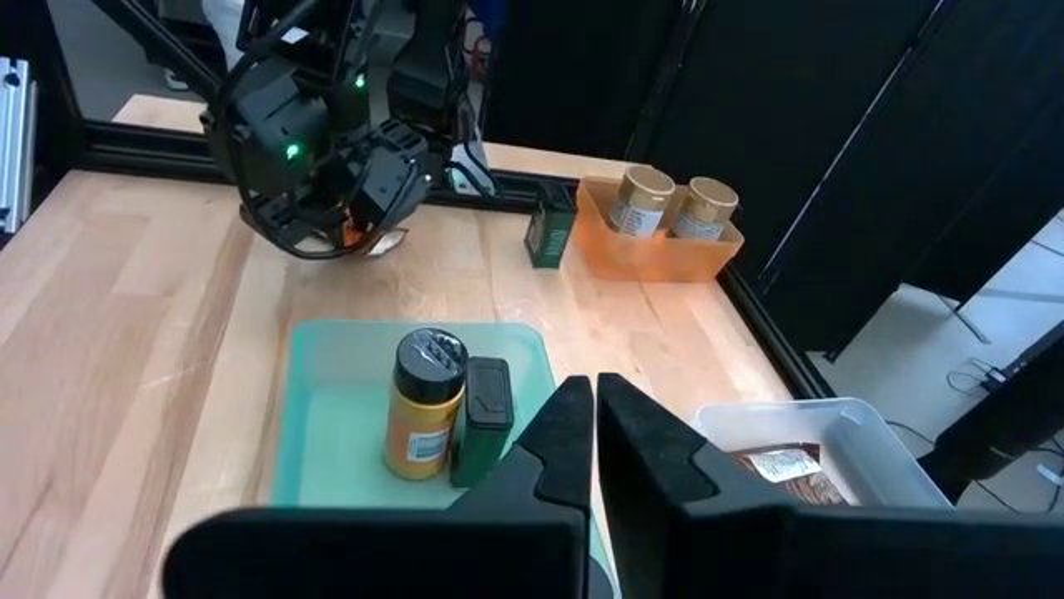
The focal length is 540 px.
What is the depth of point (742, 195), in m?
1.475
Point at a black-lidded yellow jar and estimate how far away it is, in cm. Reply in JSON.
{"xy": [429, 351], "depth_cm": 33.4}
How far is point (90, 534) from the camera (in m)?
0.312
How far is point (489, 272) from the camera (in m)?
0.584
